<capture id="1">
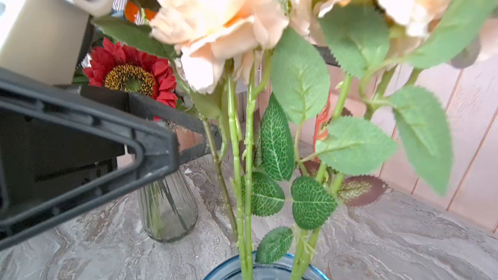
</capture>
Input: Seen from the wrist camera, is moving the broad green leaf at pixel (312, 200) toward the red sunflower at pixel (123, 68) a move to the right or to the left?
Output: left
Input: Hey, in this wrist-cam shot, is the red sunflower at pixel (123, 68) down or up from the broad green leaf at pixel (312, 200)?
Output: up
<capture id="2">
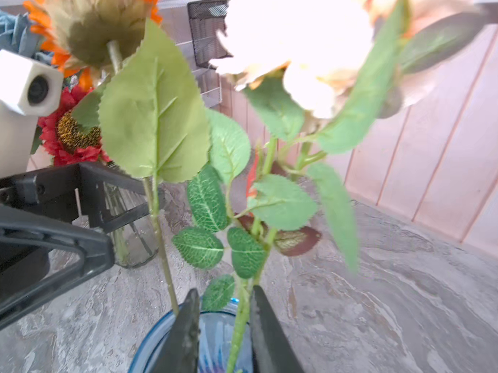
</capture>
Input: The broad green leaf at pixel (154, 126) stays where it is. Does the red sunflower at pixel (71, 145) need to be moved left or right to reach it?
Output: right
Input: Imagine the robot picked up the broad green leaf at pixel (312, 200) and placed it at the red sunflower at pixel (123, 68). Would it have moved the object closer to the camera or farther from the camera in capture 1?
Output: farther
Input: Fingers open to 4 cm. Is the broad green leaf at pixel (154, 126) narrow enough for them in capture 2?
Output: No.
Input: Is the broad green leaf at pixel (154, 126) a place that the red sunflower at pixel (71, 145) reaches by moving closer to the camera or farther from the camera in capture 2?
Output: closer
